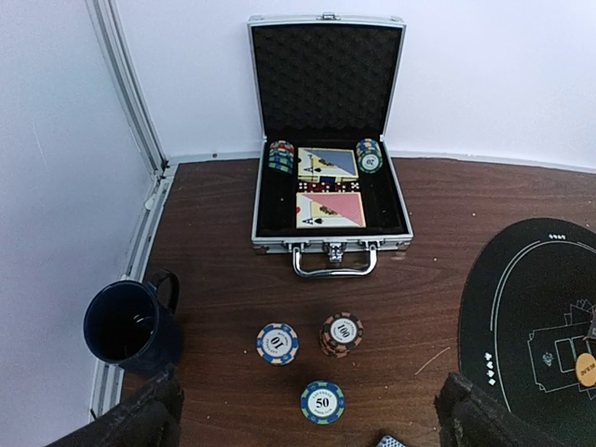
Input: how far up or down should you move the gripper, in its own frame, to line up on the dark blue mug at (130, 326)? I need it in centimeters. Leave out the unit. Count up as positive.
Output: -14.9
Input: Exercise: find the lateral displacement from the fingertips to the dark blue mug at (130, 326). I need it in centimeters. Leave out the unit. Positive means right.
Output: -21.2
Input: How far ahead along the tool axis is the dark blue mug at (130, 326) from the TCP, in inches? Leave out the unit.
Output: 7.2
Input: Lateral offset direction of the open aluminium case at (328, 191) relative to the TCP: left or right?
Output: right
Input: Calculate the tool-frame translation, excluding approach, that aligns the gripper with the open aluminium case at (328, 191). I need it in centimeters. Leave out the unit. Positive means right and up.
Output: [2.7, -4.4]
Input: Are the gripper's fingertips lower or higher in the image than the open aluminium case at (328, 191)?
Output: lower
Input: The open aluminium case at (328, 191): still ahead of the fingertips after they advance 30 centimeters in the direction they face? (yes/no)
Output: yes
